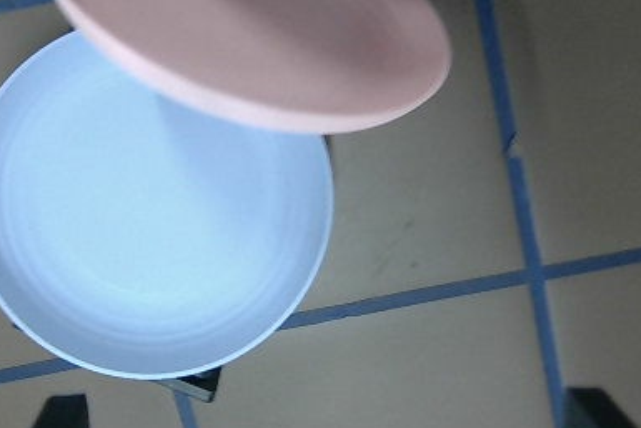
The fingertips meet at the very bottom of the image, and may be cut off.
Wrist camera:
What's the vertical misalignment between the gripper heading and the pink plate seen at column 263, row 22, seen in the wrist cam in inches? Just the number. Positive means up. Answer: 3.4
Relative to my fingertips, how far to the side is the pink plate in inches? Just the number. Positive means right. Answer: -0.5
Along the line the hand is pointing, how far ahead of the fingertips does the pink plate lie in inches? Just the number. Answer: 8.8
